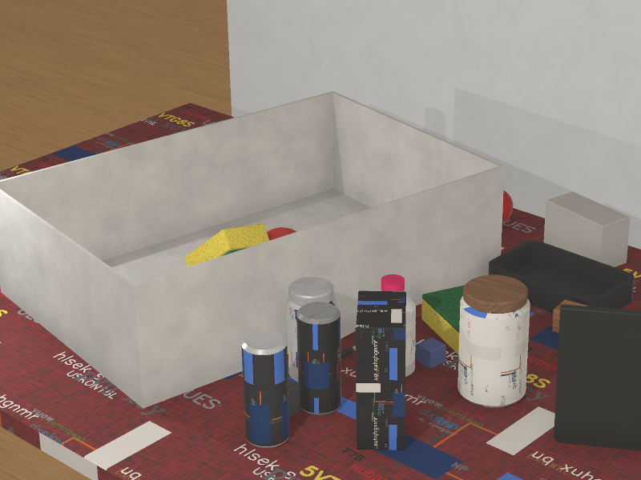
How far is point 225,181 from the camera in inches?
91.79

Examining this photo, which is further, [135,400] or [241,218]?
[241,218]

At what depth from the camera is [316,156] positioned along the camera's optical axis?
7.961ft

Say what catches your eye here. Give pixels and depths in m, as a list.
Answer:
- box (380, 370): 1.729 m
- tray (564, 277): 2.169 m

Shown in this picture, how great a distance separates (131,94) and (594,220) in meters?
3.290

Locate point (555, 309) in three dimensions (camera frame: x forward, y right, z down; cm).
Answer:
(201.5, 31.5, 9.3)

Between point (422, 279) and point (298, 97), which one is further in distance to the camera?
point (298, 97)

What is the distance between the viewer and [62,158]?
2615 mm

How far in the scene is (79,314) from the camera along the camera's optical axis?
6.396ft

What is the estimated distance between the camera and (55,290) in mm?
1994

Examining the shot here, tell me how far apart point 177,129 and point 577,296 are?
0.962 meters

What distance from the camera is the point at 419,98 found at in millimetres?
2620

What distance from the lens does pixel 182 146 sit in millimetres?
2259

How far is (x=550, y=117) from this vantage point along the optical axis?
2.439 meters

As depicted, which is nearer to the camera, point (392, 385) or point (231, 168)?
point (392, 385)

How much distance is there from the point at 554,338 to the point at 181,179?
629 millimetres

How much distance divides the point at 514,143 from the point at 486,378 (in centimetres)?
76.0

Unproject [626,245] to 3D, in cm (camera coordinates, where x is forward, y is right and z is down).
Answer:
(219.9, 44.8, 0.8)
